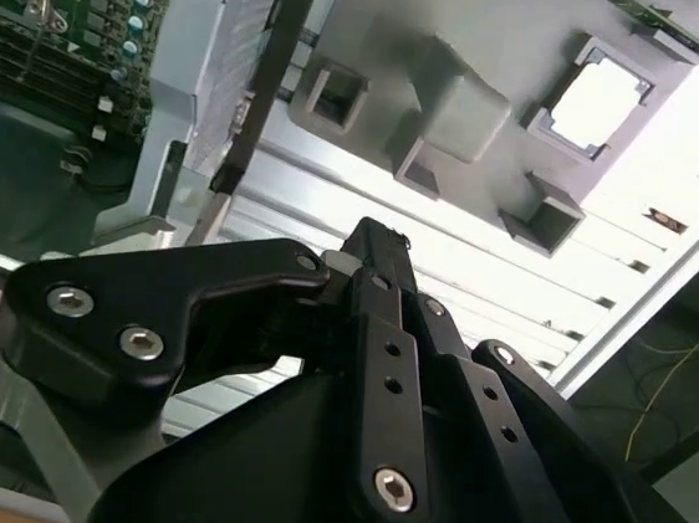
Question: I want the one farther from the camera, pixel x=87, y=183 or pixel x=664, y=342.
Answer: pixel x=664, y=342

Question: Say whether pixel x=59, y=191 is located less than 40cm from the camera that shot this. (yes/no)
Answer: yes

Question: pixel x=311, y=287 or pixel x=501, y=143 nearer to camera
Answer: pixel x=311, y=287

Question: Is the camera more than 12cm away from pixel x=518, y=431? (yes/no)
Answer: no

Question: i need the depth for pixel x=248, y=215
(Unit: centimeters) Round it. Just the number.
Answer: 38

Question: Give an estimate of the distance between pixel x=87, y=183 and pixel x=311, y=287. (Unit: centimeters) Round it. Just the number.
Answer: 24

